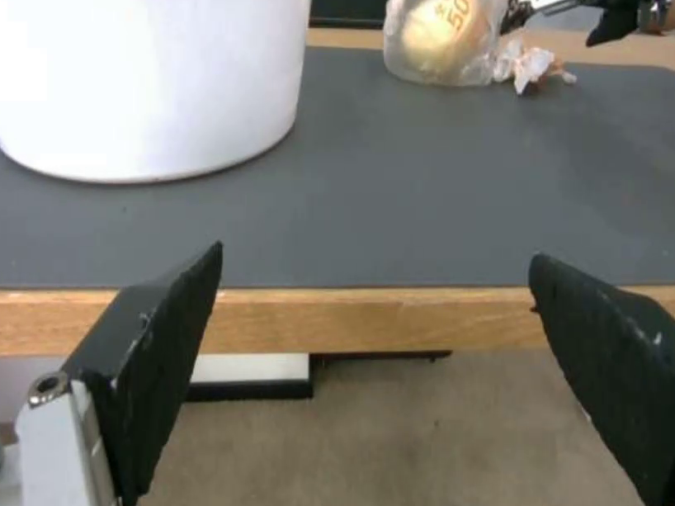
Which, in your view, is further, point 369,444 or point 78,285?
point 369,444

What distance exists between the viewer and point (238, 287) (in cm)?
15.9

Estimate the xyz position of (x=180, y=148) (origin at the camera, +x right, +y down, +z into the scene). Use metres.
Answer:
(-0.079, -0.039, 0.203)

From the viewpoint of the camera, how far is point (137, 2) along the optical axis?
16.3 centimetres

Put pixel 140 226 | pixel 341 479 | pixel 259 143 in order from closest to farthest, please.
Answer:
pixel 140 226
pixel 259 143
pixel 341 479

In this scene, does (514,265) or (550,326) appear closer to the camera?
(550,326)

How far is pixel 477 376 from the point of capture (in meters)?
1.23

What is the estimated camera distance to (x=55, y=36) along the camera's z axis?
16.2cm

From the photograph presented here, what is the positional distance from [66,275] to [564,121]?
1.176ft

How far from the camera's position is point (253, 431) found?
3.490ft

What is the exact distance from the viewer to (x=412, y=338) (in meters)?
0.17

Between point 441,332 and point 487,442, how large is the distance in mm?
1021

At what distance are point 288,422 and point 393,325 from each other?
98.7cm

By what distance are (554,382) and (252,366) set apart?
3.036ft

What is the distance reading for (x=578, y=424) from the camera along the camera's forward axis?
110.7cm

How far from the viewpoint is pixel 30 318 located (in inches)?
5.94

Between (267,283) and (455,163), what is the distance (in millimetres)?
151

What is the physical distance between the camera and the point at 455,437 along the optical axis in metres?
1.06

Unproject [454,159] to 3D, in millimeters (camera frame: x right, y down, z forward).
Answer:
(76, -46, 262)

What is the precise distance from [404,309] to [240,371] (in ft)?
3.45

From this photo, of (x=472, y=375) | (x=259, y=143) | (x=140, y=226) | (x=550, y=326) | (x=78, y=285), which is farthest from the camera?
(x=472, y=375)

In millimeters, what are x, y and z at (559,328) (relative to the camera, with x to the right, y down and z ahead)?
(60, 16, 108)

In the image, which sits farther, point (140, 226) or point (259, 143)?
point (259, 143)
